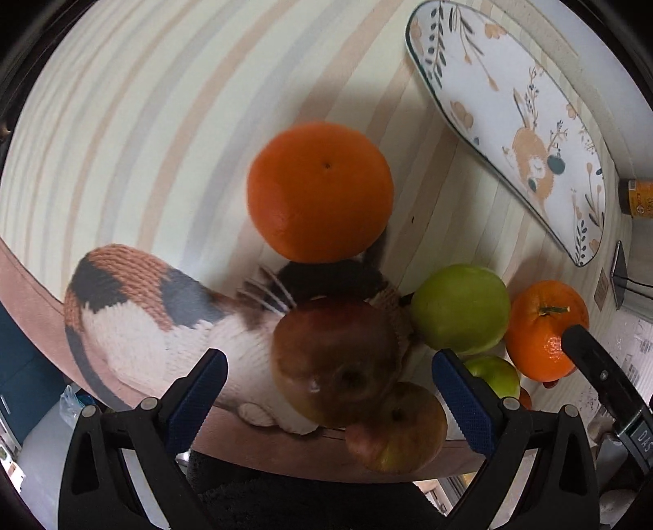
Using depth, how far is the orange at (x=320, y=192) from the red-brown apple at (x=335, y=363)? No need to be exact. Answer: Straight line: 6 centimetres.
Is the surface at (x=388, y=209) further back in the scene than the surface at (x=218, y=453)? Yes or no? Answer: no
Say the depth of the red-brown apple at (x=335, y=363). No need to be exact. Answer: It's about 9 centimetres away.
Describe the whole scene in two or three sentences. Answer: A black two-jawed gripper with blue pads reaches over a striped surface holding orange, green and reddish-brown fruit. A white plate with an animal and plant pattern sits to the upper right, and a cat-shaped item lies beneath some of the fruit. Other objects and part of the room show around the edges.
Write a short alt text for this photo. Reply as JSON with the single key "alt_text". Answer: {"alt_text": "Wrist-camera view of a black gripper over a striped table with assorted fruit, a patterned plate and a cat-shaped item."}
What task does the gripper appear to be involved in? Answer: It seems to be picking up or sorting fruit on a table.
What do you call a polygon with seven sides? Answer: A heptagon
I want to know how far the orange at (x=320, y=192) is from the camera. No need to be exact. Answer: Estimated at 8 centimetres.
